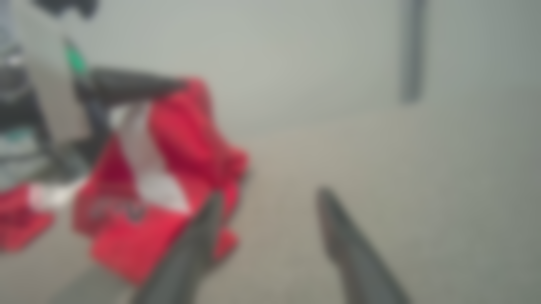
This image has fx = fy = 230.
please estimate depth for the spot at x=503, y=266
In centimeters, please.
13.5 cm
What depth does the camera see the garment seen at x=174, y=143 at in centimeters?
21.8 cm
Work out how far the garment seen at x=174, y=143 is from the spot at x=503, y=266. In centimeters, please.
26.6 cm
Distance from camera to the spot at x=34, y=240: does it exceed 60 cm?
No
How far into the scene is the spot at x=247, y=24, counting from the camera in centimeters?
61.7 cm
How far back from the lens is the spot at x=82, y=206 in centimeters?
19.7 cm
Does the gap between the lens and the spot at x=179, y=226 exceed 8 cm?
Yes
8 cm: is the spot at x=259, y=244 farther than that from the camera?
Yes
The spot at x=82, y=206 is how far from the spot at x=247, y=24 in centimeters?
57.0 cm
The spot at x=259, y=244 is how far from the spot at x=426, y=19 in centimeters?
64.3 cm
